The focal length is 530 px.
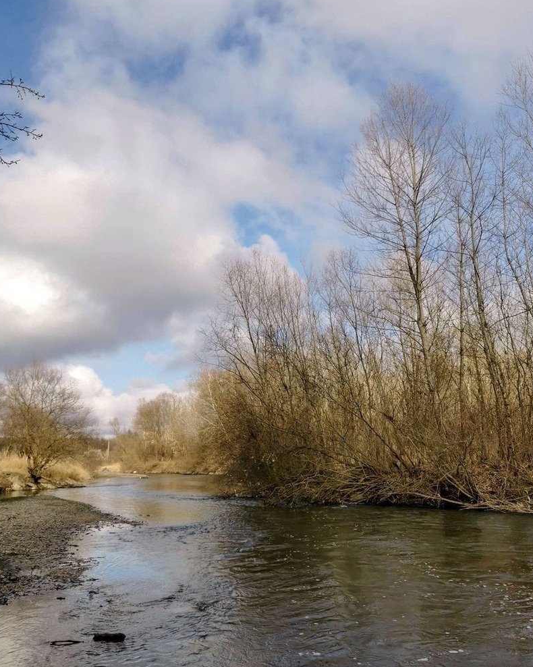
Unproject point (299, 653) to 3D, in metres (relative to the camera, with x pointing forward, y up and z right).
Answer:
(5.71, -3.43, 0.36)

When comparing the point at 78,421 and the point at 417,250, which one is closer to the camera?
the point at 417,250

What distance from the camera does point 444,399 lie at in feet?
62.2

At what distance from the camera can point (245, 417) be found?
2594cm

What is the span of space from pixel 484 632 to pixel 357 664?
5.78ft

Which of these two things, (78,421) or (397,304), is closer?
(397,304)

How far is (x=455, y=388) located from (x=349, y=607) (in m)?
13.3

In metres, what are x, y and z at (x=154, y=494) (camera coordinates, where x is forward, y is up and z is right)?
(29.44, -8.92, -6.19)

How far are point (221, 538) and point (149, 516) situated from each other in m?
6.65

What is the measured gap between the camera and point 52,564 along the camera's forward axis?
35.1ft

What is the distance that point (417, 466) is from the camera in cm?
1900

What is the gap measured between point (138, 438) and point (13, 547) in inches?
2612

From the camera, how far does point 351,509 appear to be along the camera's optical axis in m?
18.8

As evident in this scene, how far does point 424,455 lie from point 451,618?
12657mm

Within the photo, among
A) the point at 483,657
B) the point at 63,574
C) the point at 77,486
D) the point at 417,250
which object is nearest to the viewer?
the point at 483,657

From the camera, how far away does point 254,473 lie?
2541 centimetres

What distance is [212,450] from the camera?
3390cm

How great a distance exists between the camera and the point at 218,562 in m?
10.7

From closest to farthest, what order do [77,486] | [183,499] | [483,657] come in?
[483,657] → [183,499] → [77,486]

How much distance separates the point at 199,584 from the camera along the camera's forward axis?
352 inches

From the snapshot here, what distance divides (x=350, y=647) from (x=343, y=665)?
508 millimetres

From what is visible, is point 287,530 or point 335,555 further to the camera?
point 287,530

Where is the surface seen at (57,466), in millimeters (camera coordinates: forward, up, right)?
(39337, -9837, -15527)
